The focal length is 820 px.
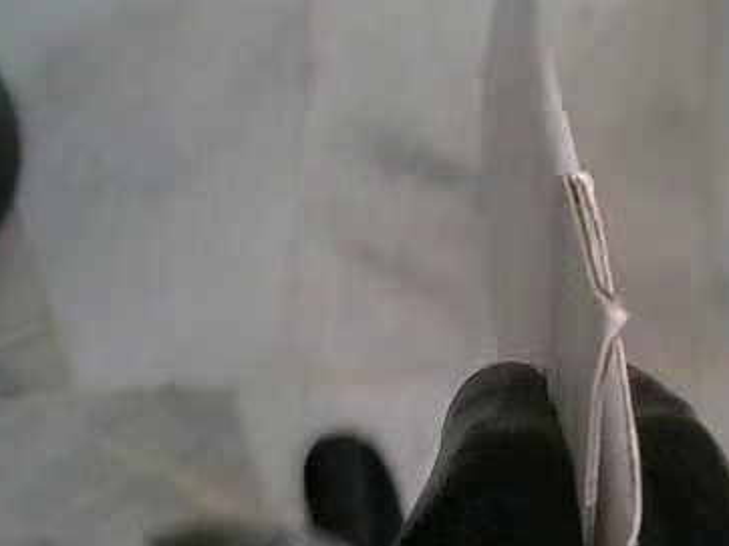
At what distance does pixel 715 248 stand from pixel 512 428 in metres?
0.591

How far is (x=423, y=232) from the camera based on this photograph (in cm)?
62.6

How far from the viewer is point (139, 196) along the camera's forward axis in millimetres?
661

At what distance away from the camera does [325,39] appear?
647 mm

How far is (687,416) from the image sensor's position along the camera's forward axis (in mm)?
70

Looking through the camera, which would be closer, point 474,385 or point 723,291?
point 474,385

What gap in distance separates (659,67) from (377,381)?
32.5 centimetres

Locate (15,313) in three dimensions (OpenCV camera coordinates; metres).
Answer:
(-0.279, 0.034, 0.672)

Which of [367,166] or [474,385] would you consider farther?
[367,166]

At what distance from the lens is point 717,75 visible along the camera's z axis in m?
0.613

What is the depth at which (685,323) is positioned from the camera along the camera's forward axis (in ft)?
1.967

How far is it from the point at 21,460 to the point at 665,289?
1.728 ft

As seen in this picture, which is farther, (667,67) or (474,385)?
(667,67)

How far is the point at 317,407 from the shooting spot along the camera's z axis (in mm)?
630

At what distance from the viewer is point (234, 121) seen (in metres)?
0.653

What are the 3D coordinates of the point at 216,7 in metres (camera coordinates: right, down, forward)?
(-0.115, -0.207, 0.661)

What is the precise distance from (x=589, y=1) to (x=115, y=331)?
0.450 m
